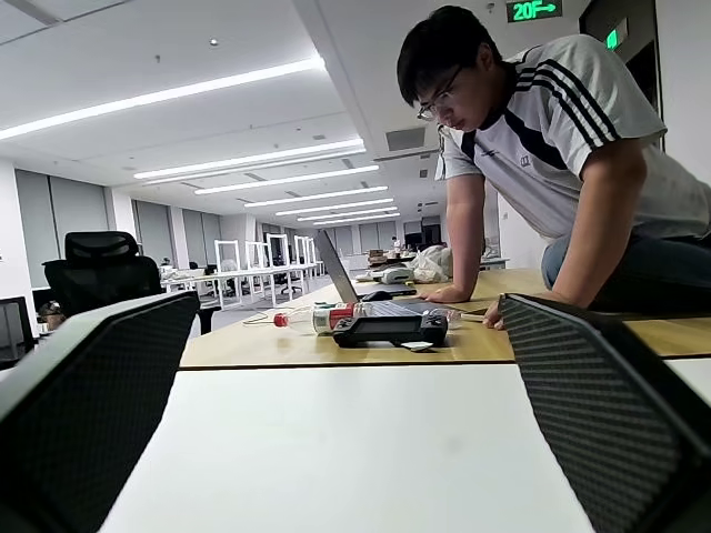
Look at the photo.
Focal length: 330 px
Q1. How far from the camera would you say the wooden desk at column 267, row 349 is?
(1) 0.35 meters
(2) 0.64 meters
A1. (2) 0.64 meters

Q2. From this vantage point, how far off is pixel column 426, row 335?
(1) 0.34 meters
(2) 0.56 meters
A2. (2) 0.56 meters

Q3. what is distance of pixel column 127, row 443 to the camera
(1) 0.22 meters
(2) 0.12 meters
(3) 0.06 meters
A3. (3) 0.06 meters

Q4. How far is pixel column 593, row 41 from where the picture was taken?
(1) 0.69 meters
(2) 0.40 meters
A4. (1) 0.69 meters

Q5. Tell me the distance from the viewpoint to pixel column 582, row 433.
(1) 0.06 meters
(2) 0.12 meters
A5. (1) 0.06 meters

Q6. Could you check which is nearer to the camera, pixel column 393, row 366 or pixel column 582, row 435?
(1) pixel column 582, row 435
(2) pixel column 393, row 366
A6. (1) pixel column 582, row 435

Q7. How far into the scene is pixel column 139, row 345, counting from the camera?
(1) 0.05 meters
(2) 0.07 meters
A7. (2) 0.07 meters

